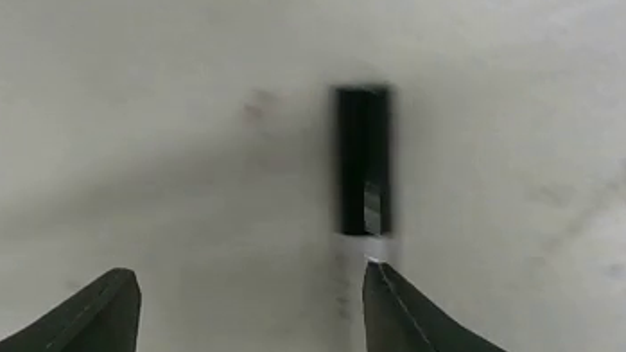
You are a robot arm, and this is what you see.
width (the black cap at (365, 207)): 0.012 m
